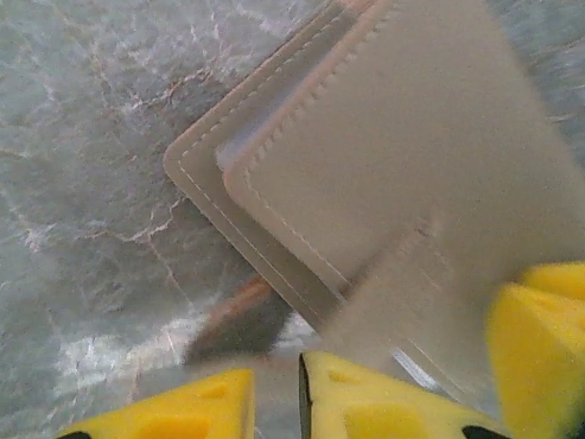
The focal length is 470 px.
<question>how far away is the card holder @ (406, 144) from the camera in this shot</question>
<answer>Approximately 10.3 cm.</answer>
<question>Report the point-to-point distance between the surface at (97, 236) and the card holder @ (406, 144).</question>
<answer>Approximately 7.8 cm.</answer>
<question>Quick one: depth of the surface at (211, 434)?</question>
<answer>Approximately 6.5 cm.</answer>
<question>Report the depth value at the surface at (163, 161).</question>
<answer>Approximately 11.4 cm.</answer>
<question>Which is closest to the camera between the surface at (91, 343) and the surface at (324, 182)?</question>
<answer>The surface at (324, 182).</answer>
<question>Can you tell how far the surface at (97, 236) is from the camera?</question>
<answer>Approximately 11.5 cm.</answer>
